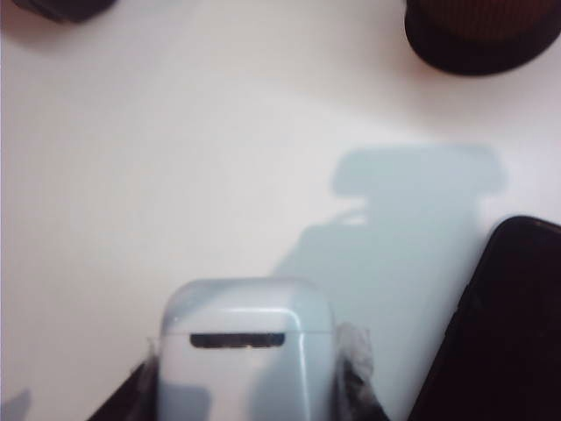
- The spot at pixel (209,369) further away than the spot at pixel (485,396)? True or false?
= False.
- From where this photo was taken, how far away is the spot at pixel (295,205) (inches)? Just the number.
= 9.3
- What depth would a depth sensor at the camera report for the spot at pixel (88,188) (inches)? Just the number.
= 11.7
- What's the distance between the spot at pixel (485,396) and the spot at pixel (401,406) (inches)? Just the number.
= 1.5
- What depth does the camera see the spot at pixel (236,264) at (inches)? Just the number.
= 9.4
